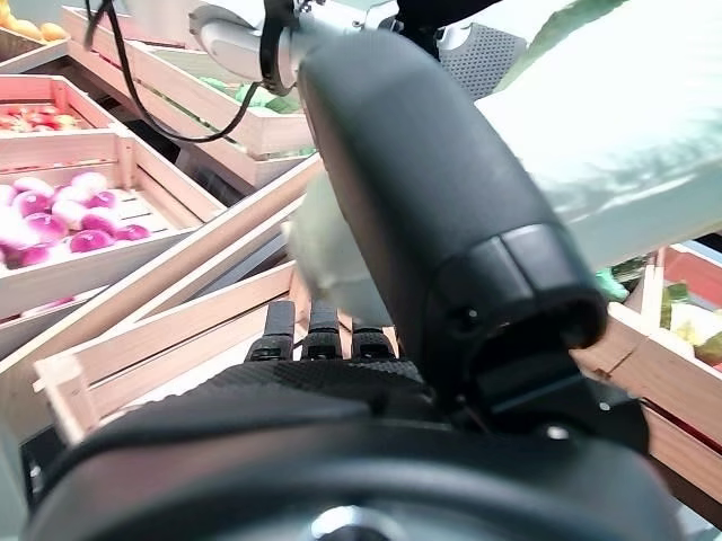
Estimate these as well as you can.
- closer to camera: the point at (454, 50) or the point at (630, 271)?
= point at (454, 50)
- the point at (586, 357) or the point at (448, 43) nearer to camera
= point at (448, 43)
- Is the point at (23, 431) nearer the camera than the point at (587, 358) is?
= no
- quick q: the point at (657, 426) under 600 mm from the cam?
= yes
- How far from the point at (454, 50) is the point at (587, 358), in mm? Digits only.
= 341
